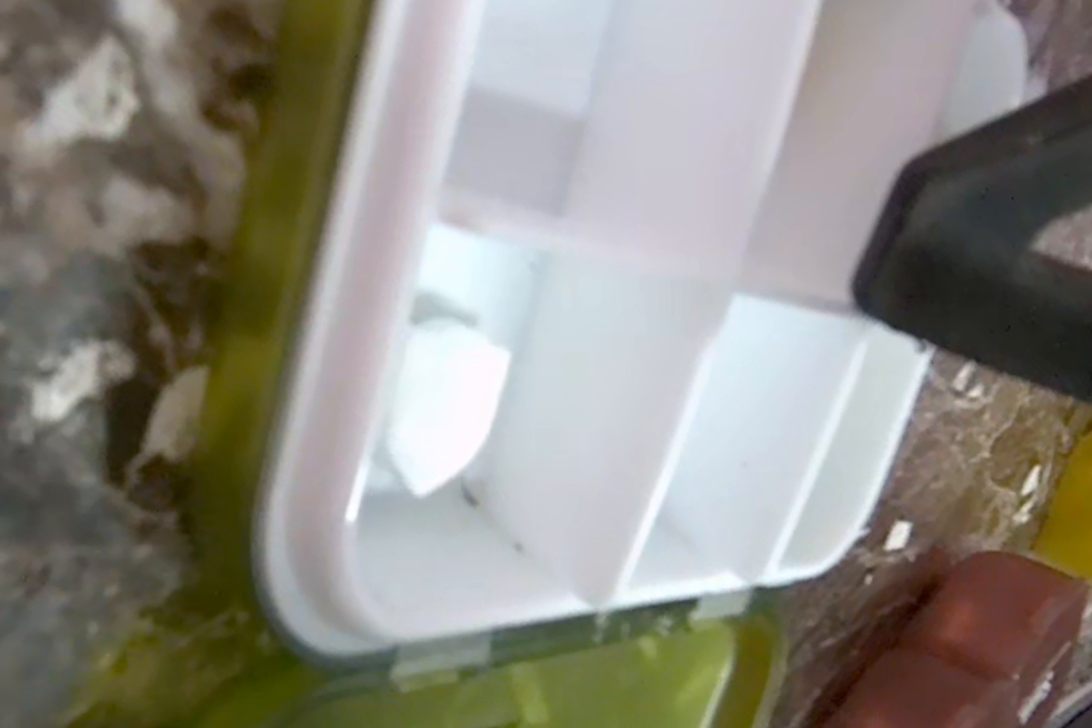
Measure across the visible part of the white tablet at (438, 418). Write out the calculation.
True size: about 1.4 cm
Edges: (417, 496), (465, 322)
Size in pixels = sqrt((465 - 417)^2 + (496 - 322)^2) = 180 px
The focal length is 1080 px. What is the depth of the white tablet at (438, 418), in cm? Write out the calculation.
Distance = focal length * true size / size in pixels = 1080 * 1.4 / 180 = 8.4 cm
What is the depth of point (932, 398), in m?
0.180
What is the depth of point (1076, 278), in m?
0.106
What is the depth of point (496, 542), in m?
0.094
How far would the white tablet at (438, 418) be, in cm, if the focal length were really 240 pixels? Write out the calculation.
Distance = focal length * true size / size in pixels = 240 * 1.4 / 180 = 1.9 cm
